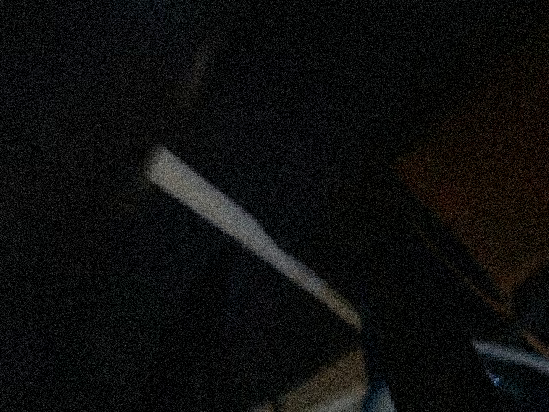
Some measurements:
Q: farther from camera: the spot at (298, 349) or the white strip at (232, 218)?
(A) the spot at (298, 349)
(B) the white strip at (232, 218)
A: (A)
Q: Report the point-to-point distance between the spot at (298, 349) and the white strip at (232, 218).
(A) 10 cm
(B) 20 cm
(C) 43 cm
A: (C)
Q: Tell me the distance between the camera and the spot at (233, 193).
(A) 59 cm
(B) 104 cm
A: (A)
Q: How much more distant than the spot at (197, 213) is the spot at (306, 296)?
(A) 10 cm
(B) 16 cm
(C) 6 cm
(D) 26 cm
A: (B)
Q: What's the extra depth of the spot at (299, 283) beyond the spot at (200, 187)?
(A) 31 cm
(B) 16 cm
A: (B)
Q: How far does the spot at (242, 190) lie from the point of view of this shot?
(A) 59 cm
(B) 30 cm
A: (A)
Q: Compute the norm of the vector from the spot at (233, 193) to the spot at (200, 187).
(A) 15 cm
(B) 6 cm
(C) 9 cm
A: (B)
